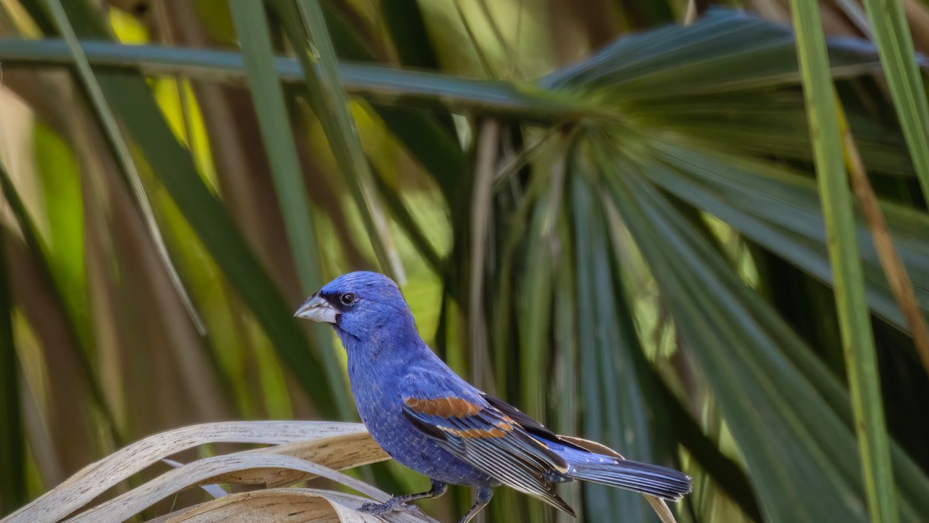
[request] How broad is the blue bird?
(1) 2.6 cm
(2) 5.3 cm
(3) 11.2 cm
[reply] 2
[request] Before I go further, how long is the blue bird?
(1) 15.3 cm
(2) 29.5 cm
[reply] 1
